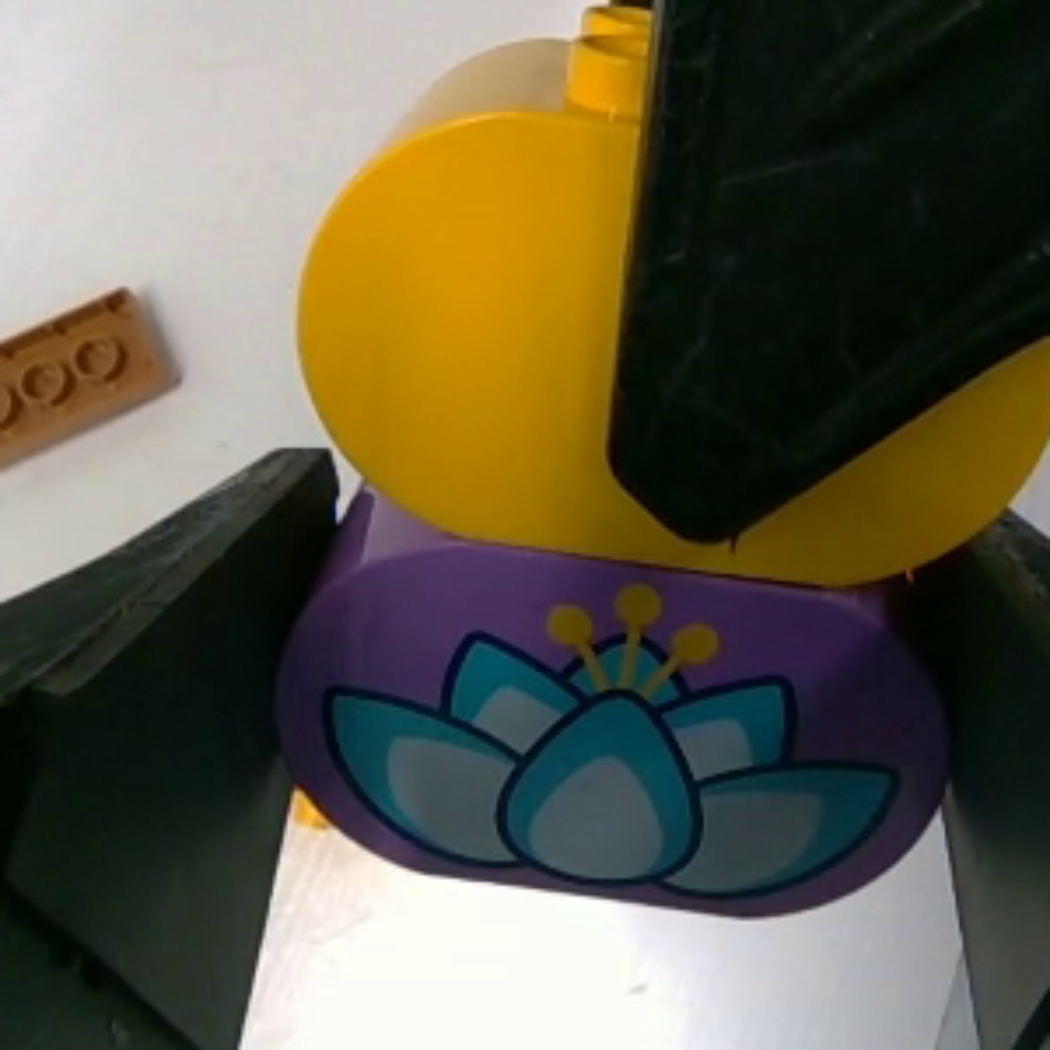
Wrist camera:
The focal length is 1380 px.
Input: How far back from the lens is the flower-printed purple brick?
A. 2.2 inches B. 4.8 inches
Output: B.
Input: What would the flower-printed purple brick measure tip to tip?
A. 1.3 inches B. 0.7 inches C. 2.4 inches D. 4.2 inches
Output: C.
